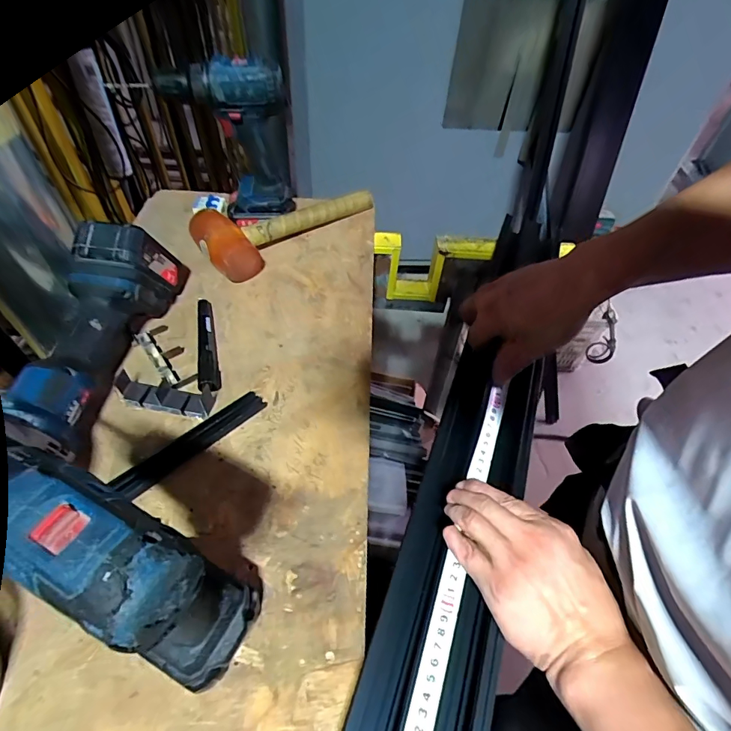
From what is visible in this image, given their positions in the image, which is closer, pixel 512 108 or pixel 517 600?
pixel 517 600

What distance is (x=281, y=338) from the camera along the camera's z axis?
535 mm

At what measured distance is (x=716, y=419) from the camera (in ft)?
0.872

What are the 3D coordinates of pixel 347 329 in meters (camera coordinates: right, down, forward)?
(-0.023, -0.046, 0.550)

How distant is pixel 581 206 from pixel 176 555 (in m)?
1.340

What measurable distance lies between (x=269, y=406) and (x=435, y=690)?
29.3 cm

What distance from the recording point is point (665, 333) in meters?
1.836

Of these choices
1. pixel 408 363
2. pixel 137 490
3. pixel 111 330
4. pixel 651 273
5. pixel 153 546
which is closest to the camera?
pixel 153 546

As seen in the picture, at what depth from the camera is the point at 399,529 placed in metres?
0.800

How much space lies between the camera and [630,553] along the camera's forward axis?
0.955ft

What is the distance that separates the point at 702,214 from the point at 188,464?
497 mm

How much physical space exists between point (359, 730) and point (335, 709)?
0.021 m

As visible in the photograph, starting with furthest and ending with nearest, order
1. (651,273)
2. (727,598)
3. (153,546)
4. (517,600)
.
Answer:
(651,273) → (517,600) → (727,598) → (153,546)

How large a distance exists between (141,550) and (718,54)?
1684 millimetres

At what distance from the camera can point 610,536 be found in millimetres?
317

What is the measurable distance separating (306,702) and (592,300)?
0.388 m

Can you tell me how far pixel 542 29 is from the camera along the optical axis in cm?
109.6

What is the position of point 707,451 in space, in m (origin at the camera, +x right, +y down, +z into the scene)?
(0.210, 0.053, 0.266)

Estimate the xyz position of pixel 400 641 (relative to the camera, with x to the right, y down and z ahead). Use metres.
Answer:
(0.027, 0.216, 0.338)

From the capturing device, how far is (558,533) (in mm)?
329

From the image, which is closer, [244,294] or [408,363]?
[244,294]

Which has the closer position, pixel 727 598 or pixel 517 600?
pixel 727 598

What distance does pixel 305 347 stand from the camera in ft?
1.735
